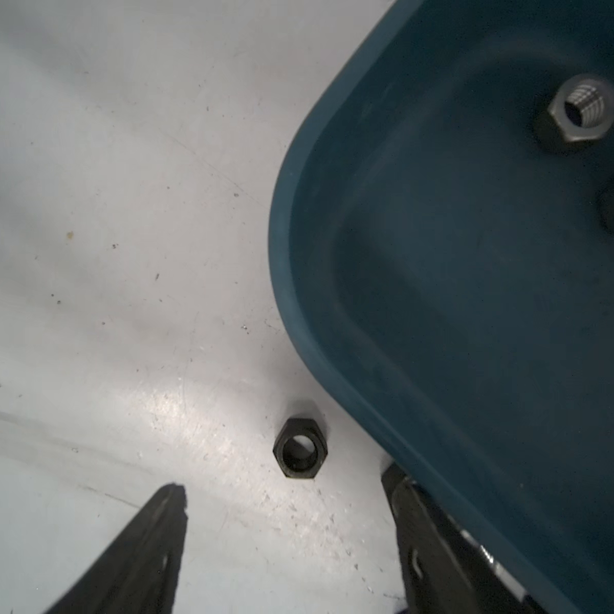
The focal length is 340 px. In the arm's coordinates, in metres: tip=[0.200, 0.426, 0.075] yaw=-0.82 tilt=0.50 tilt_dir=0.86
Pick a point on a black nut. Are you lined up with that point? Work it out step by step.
Black nut: at (302, 446)
Going straight down, the gripper lands at: (300, 441)
Error right in the image ≈ 0.001 m
Error up in the image ≈ -0.004 m
Image right, in the arm's axes = (cos(yaw), sin(yaw)) = (cos(-0.82), sin(-0.82)) = (0.682, -0.731)
Image up, in the arm's axes = (-sin(yaw), cos(yaw)) = (0.731, 0.682)
Move = error right × image right + error up × image up = 0.001 × (0.682, -0.731) + (-0.004) × (0.731, 0.682) = (-0.002, -0.003) m
Goal = tip + move = (0.200, 0.426) + (-0.002, -0.003) = (0.198, 0.423) m
Distance to move = √((-0.002)² + (-0.003)²) = 0.004 m
Lined up (within 0.02 m)? 0.004 < 0.02, so yes
